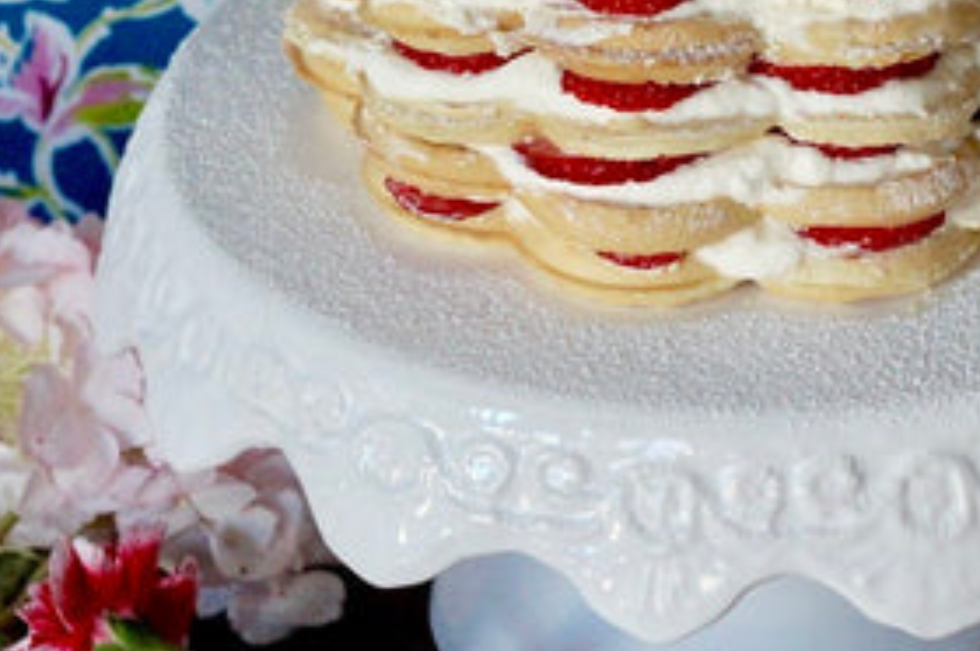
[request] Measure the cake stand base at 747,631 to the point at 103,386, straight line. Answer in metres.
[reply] 0.167 metres
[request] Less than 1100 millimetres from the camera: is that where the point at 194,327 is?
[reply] Yep
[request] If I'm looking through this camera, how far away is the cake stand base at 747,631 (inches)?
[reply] 27.8 inches
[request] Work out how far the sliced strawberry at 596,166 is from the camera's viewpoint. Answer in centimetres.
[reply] 66.1 centimetres
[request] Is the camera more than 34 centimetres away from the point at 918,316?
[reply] Yep
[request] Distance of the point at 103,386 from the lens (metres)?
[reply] 0.769 metres
